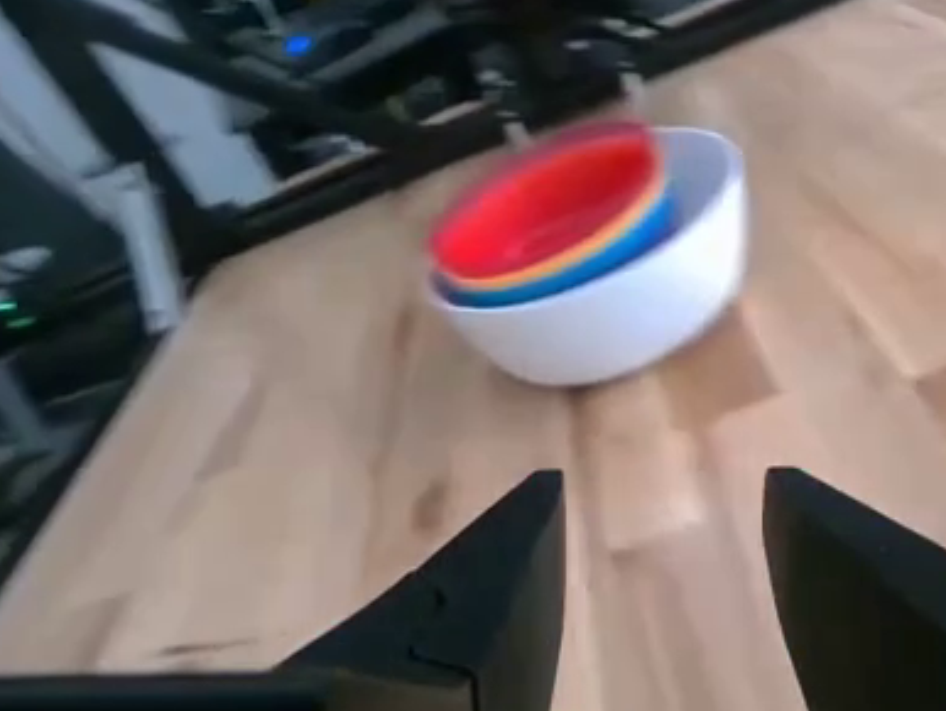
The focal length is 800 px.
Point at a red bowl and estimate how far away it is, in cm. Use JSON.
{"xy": [567, 187], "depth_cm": 42.6}
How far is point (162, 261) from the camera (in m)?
0.67
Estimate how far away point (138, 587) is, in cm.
37.3
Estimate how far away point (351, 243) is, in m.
0.65
